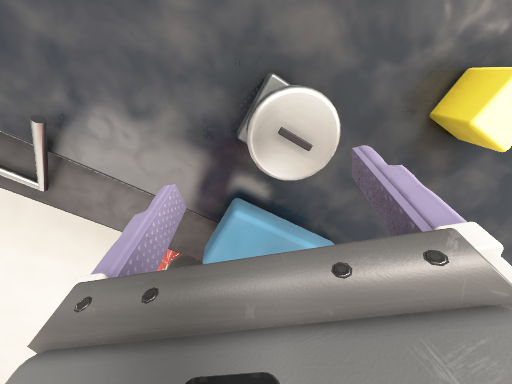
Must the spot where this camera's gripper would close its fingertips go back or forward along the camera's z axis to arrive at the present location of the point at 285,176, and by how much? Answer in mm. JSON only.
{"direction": "forward", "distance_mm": 23}

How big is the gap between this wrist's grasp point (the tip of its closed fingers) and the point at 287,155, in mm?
31

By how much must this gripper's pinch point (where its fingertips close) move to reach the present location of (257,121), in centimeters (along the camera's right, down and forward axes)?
(-0.3, -3.9, 0.4)

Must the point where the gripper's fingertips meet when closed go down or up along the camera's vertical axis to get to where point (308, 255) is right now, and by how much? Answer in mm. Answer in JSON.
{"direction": "down", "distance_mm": 24}

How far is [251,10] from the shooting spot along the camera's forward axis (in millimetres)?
187

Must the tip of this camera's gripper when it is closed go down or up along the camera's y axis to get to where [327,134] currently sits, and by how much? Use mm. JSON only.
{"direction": "up", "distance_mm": 32}

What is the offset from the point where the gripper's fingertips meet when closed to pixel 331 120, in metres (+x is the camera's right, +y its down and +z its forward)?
(0.047, -0.040, 0.007)

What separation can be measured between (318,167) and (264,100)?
0.061m

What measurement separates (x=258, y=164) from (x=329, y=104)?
0.061m

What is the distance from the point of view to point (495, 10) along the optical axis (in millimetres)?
198

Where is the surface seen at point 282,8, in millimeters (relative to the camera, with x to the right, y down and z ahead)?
(21, -145, 188)

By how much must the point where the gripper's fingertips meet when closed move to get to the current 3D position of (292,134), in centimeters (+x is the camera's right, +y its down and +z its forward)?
(2.0, -3.1, 0.6)

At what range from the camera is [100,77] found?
0.659 feet

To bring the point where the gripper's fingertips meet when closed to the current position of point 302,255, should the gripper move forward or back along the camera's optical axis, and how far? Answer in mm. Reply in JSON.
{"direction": "back", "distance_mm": 89}

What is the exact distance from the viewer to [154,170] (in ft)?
0.790

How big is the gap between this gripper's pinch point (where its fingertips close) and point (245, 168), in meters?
0.097

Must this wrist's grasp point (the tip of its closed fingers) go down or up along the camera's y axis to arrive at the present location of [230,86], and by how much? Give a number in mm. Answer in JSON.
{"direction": "up", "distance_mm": 86}

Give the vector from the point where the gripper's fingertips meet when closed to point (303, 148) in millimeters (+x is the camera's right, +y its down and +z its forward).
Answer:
(29, -22, 12)

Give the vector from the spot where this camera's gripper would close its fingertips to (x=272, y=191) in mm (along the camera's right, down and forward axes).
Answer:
(14, 7, 108)

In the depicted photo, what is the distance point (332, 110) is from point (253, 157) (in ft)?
0.200
